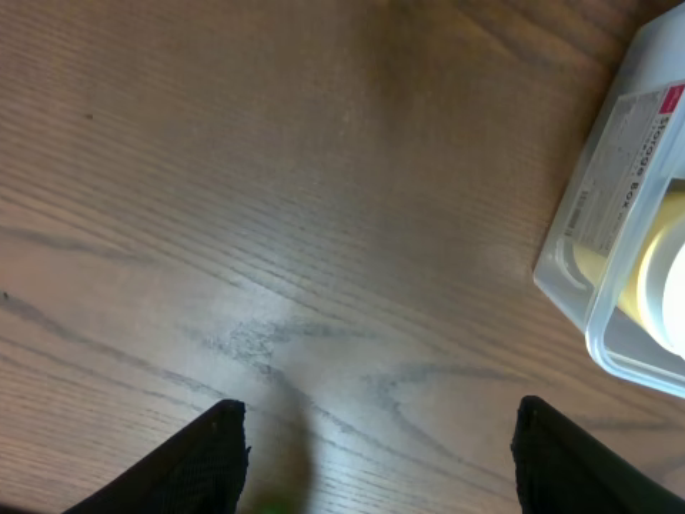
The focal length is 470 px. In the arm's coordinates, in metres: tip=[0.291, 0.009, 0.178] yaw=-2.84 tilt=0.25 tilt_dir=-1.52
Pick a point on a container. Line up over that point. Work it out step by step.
Container: at (650, 147)
Spot straight below the gripper: (348, 247)
Gap right in the image: about 0.126 m
Gap up in the image: about 0.059 m
Image right, in the arm's axes = (cos(yaw), sin(yaw)) = (cos(-2.84), sin(-2.84)) = (-0.955, -0.297)
Image up, in the arm's axes = (-sin(yaw), cos(yaw)) = (0.297, -0.955)
Move = gap right * image right + gap up * image up = 0.126 * (-0.955, -0.297) + 0.059 * (0.297, -0.955) = (-0.103, -0.094) m
Target = tip + move = (0.291, 0.009) + (-0.103, -0.094) = (0.188, -0.085) m
Distance to move = sqrt((-0.103)^2 + (-0.094)^2) = 0.139 m
Lined up before the move (within 0.02 m)? 0.139 >= 0.02, so no
